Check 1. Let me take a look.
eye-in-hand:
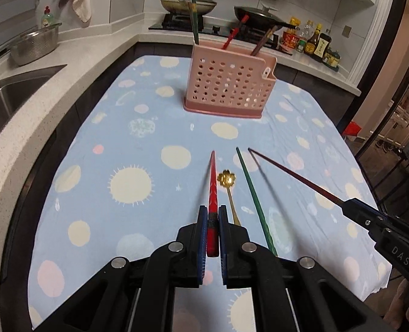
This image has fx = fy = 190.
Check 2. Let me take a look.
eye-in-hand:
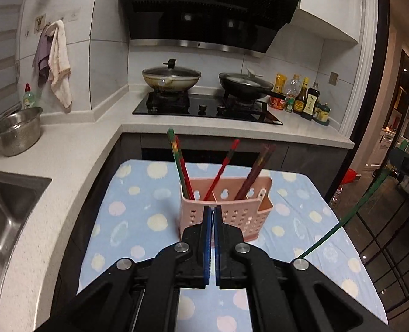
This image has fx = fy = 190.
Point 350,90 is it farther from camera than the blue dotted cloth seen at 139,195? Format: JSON {"estimate": true}
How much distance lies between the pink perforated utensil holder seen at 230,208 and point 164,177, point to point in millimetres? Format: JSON {"estimate_mm": 283}
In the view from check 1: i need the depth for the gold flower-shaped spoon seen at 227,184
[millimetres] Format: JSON {"estimate_mm": 274}
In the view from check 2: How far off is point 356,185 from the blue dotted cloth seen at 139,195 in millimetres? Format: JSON {"estimate_mm": 2663}
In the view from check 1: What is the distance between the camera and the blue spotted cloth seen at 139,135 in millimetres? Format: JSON {"estimate_mm": 311}
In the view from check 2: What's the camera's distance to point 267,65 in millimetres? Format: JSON {"estimate_mm": 1154}
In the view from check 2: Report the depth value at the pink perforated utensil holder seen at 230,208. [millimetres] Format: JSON {"estimate_mm": 309}
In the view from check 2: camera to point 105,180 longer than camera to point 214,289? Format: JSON {"estimate": true}
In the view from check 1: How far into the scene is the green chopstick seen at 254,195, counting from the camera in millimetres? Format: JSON {"estimate_mm": 274}
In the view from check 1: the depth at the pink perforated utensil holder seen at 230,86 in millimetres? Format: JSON {"estimate_mm": 344}
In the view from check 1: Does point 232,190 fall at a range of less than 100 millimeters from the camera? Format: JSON {"estimate": false}
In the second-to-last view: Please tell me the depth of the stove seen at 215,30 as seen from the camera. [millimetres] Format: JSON {"estimate_mm": 751}
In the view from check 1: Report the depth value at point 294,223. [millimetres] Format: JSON {"estimate_mm": 254}
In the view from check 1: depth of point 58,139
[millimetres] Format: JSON {"estimate_mm": 282}
